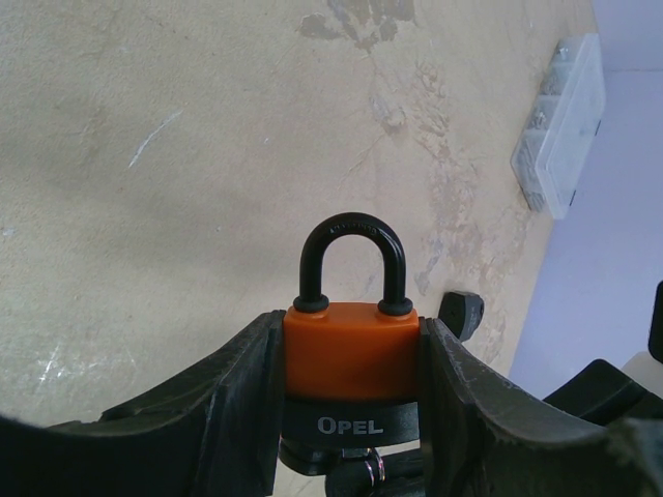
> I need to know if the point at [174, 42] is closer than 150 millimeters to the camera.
no
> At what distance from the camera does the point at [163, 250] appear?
In camera coordinates, the point at [163, 250] has a depth of 232 millimeters.
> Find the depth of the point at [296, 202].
The point at [296, 202] appears at a camera distance of 289 millimeters.
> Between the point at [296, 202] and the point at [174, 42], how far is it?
The distance from the point at [174, 42] to the point at [296, 202] is 112 millimeters.
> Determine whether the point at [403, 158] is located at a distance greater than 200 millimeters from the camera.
yes
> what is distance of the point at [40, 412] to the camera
The range from the camera to the point at [40, 412] is 209 millimeters.
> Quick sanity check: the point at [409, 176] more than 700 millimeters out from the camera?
no
